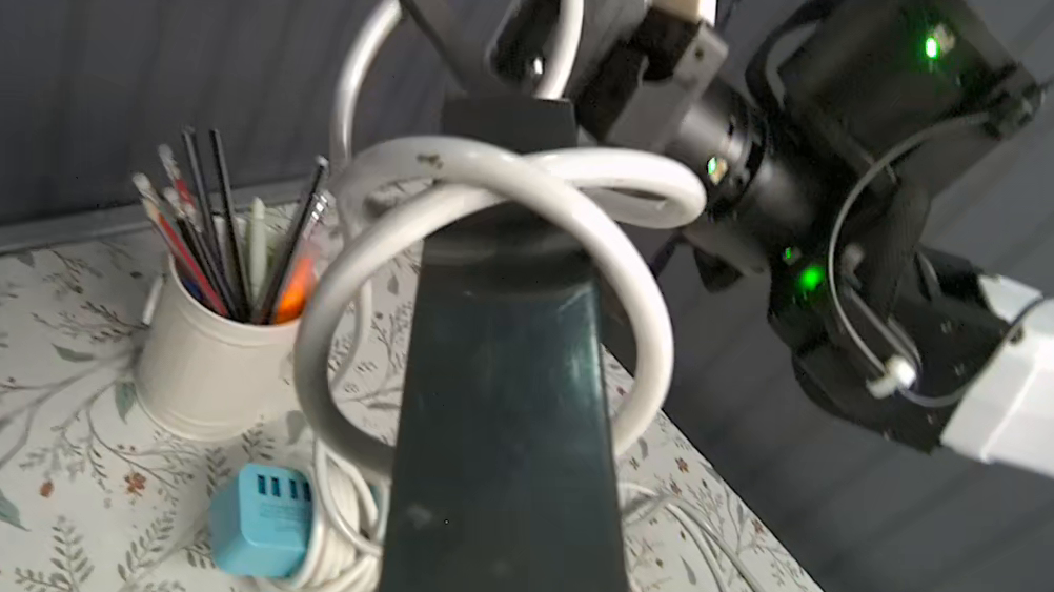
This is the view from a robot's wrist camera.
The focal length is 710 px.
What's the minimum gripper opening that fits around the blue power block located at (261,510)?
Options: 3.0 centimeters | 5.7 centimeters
5.7 centimeters
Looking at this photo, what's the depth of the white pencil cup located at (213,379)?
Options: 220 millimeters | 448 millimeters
448 millimeters
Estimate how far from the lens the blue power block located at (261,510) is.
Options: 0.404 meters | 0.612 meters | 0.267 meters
0.404 meters
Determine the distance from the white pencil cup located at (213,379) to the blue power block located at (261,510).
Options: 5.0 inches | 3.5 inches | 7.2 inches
3.5 inches
